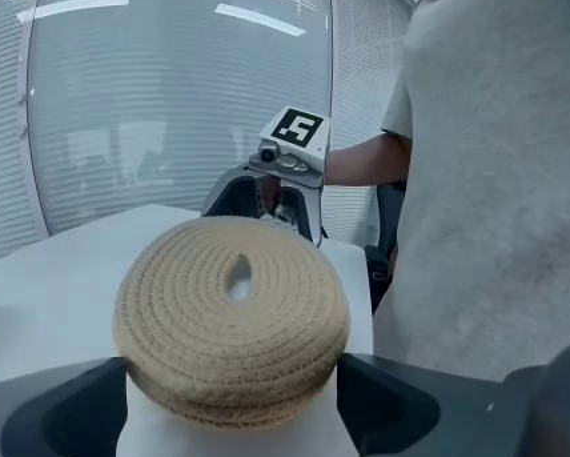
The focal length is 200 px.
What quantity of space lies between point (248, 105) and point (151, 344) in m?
0.753

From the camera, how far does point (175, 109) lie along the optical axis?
0.514 metres

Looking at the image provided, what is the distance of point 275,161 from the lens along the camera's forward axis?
0.845ft

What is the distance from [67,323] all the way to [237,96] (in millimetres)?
743

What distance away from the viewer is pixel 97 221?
0.347 metres

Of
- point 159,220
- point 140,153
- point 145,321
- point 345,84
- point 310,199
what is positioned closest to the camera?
point 145,321

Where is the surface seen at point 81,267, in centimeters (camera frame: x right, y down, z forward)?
(-29.2, 4.7, 19.5)

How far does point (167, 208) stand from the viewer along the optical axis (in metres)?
0.489

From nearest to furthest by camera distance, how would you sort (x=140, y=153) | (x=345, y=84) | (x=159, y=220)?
1. (x=159, y=220)
2. (x=140, y=153)
3. (x=345, y=84)

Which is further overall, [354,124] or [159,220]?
[354,124]

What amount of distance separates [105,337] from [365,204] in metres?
1.433

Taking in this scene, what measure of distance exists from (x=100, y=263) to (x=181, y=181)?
0.430 m

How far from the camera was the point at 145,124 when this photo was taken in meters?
0.474

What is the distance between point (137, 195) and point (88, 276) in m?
0.417

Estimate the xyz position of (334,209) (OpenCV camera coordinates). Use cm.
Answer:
(28.1, -10.7, 115.4)

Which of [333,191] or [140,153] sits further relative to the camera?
[333,191]

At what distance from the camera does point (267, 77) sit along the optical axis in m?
0.656

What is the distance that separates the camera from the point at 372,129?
3.563ft

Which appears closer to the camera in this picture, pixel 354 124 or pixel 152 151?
pixel 152 151

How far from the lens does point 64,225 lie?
38.1cm

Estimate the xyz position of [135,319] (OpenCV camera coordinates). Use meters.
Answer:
(-0.089, 0.053, 0.090)

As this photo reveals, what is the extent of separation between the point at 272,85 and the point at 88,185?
699mm

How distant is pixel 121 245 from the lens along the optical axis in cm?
27.1
